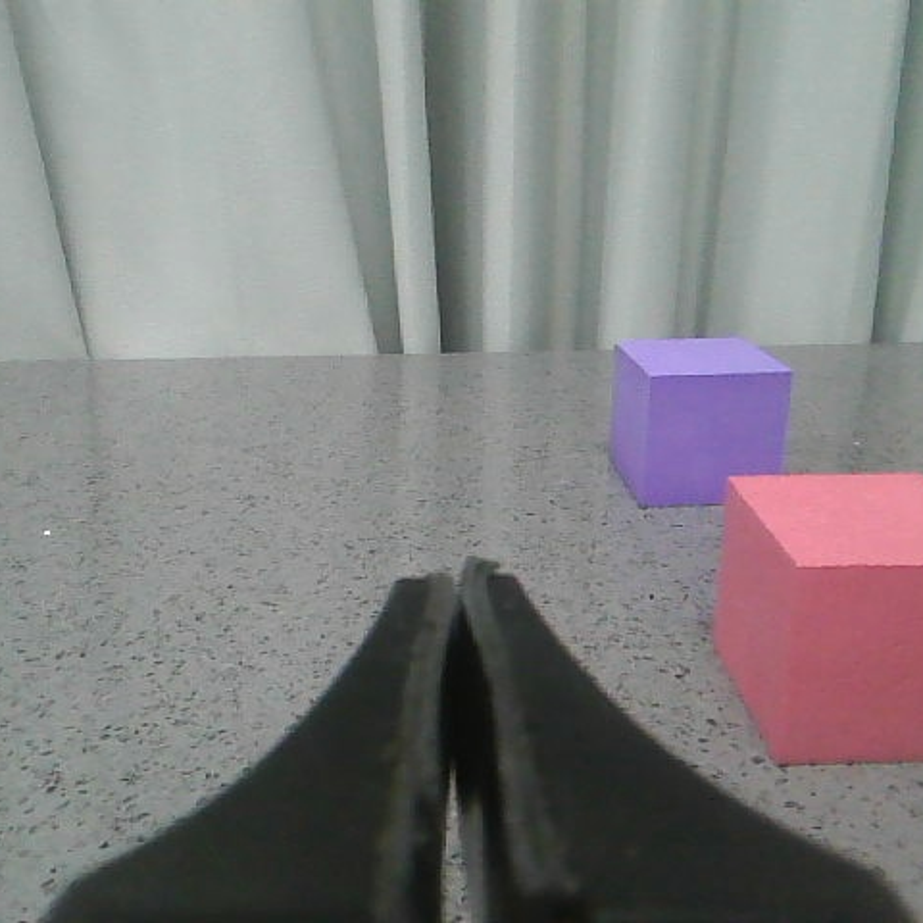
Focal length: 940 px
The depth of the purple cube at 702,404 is 0.393 m.
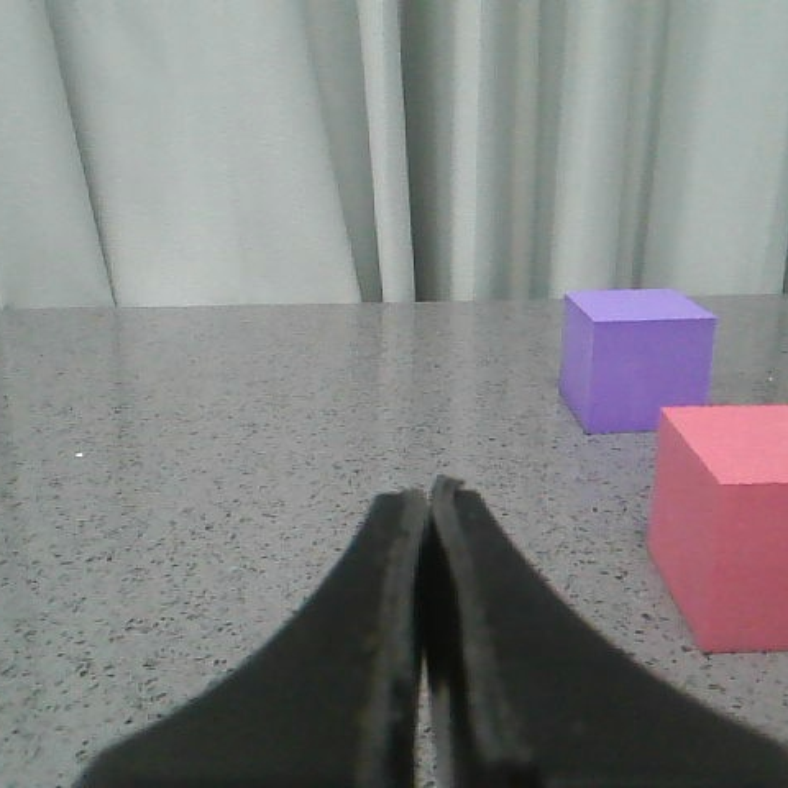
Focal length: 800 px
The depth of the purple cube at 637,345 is 0.393 m.
